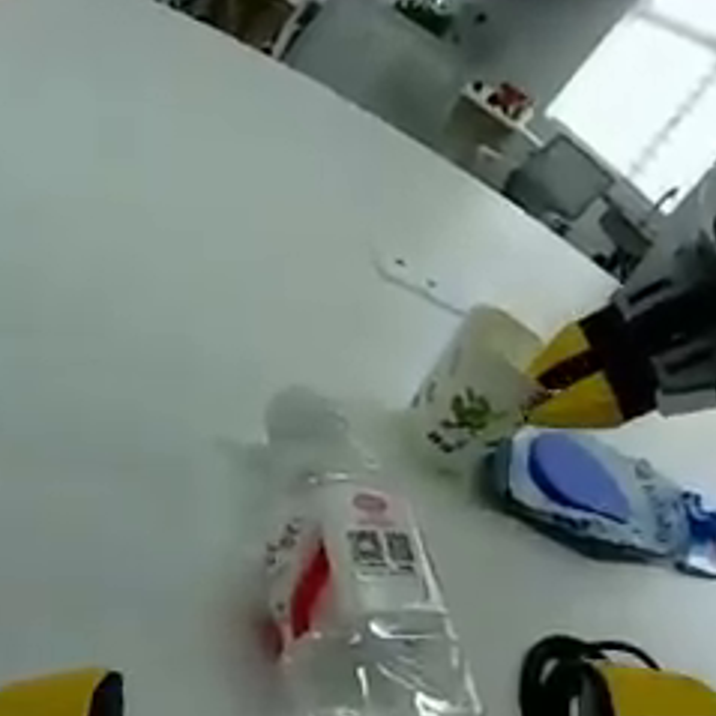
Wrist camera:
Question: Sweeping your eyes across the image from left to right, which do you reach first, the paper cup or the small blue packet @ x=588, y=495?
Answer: The paper cup

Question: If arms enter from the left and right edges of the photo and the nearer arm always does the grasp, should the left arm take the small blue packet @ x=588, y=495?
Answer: No

